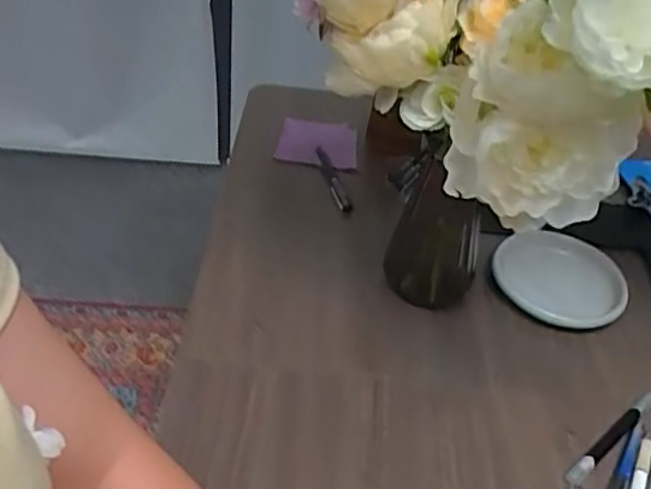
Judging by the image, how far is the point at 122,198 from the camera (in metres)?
2.070

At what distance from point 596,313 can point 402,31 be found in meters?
0.416

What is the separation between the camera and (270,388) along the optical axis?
0.621 metres

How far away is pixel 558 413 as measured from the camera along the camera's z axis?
0.648 m

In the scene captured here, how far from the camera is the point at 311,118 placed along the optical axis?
100.6 centimetres

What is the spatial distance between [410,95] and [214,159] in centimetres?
156.2

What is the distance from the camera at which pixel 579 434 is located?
630mm

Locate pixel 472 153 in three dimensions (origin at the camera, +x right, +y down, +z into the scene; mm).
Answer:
(108, -67, 499)

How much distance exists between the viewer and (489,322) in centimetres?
75.2

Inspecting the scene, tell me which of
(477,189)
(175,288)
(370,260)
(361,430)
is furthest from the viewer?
(175,288)

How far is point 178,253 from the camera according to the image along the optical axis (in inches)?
79.74

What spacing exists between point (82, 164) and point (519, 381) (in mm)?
1739

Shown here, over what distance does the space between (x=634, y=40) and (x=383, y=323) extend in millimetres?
420

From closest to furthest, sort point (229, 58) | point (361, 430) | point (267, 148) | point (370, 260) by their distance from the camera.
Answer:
1. point (361, 430)
2. point (370, 260)
3. point (267, 148)
4. point (229, 58)

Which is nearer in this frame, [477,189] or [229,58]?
[477,189]

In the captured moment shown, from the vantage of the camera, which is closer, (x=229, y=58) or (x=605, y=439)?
(x=605, y=439)

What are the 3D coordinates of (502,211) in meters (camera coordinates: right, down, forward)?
(0.132, -0.025, 0.505)

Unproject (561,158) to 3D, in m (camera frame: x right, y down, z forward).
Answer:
(0.173, -0.063, 0.494)

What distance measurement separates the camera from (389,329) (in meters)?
0.724

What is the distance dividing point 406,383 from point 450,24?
1.119 feet

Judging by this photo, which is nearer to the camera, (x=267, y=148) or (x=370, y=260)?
(x=370, y=260)

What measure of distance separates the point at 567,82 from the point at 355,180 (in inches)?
20.25

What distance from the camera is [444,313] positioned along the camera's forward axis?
75.8cm
